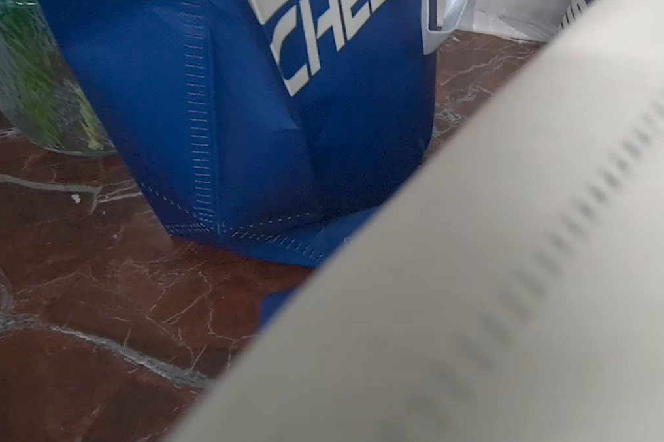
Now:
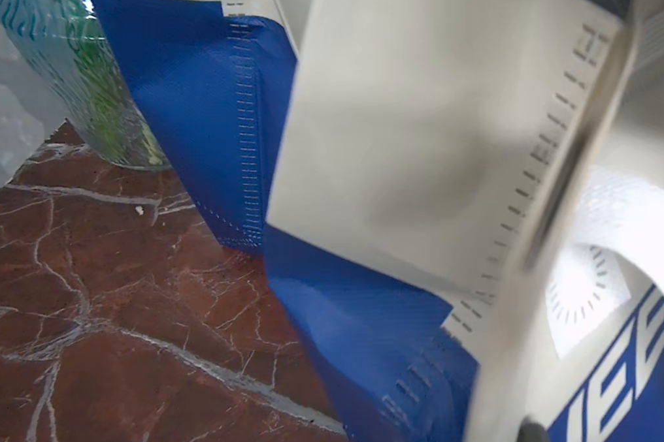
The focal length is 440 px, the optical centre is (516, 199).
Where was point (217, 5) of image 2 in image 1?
out of view
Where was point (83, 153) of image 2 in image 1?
[11, 138]
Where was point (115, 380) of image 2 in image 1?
[41, 381]
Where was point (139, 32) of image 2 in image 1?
out of view
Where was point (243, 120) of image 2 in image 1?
[192, 86]
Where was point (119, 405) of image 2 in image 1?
[46, 409]
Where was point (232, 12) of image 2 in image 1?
out of view
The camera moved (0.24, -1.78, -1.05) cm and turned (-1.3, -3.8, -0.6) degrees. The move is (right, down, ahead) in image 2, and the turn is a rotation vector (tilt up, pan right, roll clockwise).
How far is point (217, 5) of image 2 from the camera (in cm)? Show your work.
In image 1: out of view, so can't triangulate
Depth by eye ≈ 18.8 cm
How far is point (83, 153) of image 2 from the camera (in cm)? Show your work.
In image 1: (11, 138)
Lens distortion: small
With the camera's turn undone = (11, 138) rotated by (1.3, 3.8, 0.6) degrees = (73, 128)
Disparity in y = 128 − 153 = -25 px
Pixels from centre = 128 − 199 = -71 px
Depth = (focal length × move down − pixels from centre × move ahead) ÷ disparity = (440 × (-1.78) − (-71) × (-1.05)) ÷ (-25) = (-783.2 − 74.55) ÷ (-25) = -857.75 ÷ (-25) = 34.3 cm
